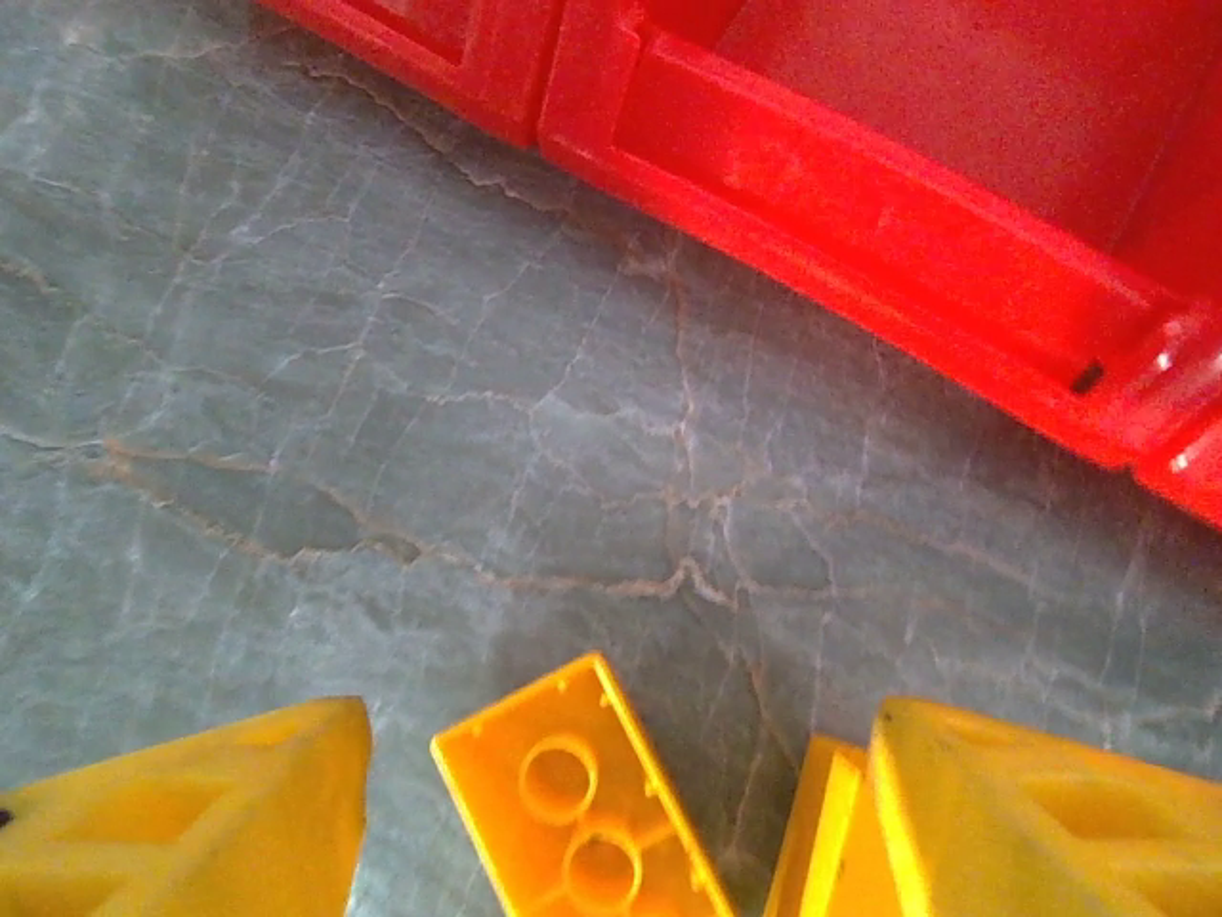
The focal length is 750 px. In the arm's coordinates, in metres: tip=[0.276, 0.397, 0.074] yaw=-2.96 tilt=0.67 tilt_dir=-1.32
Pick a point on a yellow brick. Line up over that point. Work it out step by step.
Yellow brick: pixel (575, 812)
Spot straight below the gripper: (631, 703)
Gap right in the picture ≈ -0.009 m
Gap up in the picture ≈ -0.018 m
Picture right, in the arm's axes = (cos(yaw), sin(yaw)) = (cos(-2.96), sin(-2.96)) = (-0.984, -0.181)
Picture up, in the arm's axes = (-sin(yaw), cos(yaw)) = (0.181, -0.984)
Move = gap right * picture right + gap up * picture up = -0.009 * (-0.984, -0.181) + (-0.018) * (0.181, -0.984) = (0.006, 0.019) m
Target = tip + move = (0.276, 0.397) + (0.006, 0.019) = (0.282, 0.416) m
Length of the move = sqrt(0.006^2 + 0.019^2) = 0.01992 m
Lined up before the move (within 0.02 m)? 0.01992 < 0.02, so yes
